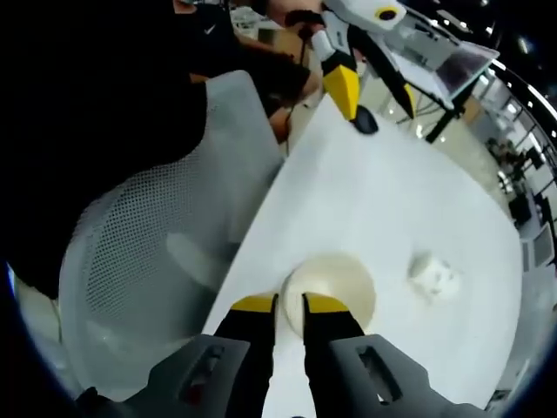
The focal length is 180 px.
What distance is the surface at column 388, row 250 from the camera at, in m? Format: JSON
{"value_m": 0.253}
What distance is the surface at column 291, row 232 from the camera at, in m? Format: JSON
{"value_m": 0.252}
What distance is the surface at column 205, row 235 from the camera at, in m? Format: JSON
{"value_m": 0.210}
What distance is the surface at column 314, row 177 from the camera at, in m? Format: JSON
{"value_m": 0.295}
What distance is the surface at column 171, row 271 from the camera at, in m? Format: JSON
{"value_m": 0.172}
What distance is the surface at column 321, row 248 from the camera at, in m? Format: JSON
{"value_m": 0.246}
